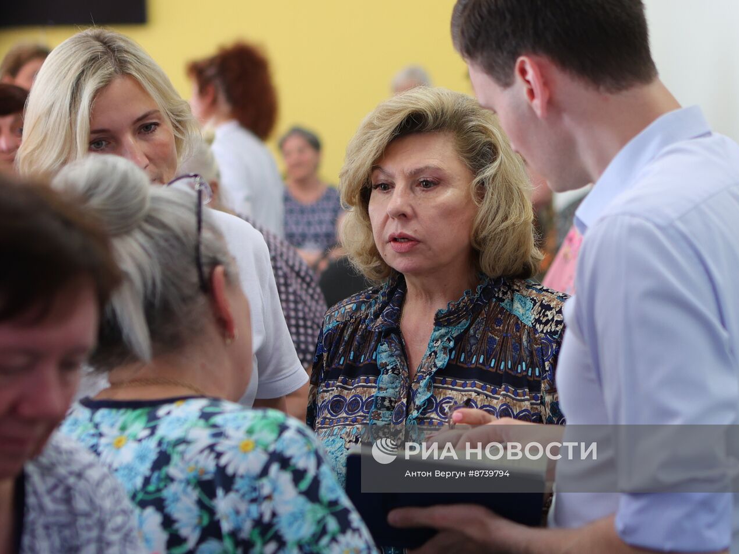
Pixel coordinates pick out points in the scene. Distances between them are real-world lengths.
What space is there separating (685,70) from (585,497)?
3050mm

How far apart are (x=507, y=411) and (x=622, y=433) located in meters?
0.79

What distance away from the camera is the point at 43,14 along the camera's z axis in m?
7.48

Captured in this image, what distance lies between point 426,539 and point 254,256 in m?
0.90

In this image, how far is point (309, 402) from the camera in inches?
92.3

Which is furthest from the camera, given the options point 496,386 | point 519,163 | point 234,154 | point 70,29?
point 70,29

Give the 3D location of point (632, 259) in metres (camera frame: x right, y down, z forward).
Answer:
(0.37, -0.02, 1.22)

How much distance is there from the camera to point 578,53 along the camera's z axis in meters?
1.36

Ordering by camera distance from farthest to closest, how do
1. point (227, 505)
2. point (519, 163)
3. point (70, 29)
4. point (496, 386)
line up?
point (70, 29), point (519, 163), point (496, 386), point (227, 505)

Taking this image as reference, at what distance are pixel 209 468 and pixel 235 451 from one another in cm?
4

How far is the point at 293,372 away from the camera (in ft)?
7.32

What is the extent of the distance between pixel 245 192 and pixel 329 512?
3.47 meters

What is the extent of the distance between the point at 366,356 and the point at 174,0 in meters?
6.47

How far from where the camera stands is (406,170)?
2.35 m

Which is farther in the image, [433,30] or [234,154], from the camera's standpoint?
[433,30]

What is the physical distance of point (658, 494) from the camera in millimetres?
1237

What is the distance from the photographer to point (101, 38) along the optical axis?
85.9 inches

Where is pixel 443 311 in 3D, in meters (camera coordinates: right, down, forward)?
(0.19, 0.09, 2.25)

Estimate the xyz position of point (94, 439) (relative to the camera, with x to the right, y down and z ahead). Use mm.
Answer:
(-414, 244, 1282)

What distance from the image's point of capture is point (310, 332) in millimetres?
2971

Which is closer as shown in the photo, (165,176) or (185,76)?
(165,176)

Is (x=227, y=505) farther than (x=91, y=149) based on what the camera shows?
No

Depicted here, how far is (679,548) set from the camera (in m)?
1.22
